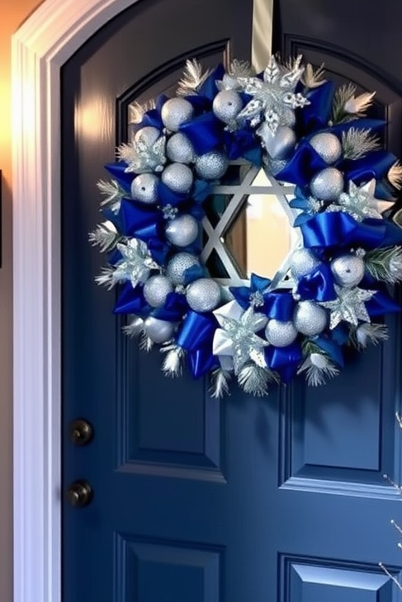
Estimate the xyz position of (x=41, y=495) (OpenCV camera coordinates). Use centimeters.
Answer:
(-37, 45, 309)

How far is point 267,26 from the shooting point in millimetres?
2815

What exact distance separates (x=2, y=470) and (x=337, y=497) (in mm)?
821

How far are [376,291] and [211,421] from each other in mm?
530

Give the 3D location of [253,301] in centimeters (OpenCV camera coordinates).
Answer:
(11, 0, 272)

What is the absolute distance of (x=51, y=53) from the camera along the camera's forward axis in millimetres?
3025

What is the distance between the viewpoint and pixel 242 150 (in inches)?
109

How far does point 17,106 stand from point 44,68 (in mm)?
106

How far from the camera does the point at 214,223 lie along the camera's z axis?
9.42 feet

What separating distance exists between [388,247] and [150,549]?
93cm

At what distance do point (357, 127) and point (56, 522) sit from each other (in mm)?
1179

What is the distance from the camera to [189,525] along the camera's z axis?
3.00 meters

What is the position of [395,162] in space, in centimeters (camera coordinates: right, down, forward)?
(39, -28, 268)

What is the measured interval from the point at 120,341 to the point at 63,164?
1.42 ft

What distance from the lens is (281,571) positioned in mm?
2910

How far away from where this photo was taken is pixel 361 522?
2.82 metres

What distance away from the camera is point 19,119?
3.06m

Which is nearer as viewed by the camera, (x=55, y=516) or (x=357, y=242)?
(x=357, y=242)

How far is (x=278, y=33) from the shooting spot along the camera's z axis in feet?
9.31
